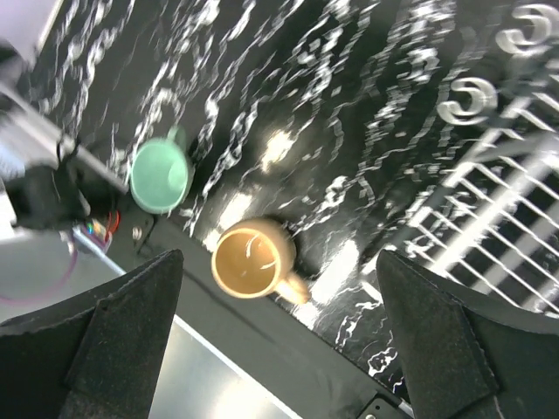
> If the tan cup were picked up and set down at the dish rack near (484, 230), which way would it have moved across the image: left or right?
Right.
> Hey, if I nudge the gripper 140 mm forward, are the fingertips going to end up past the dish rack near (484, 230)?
No.
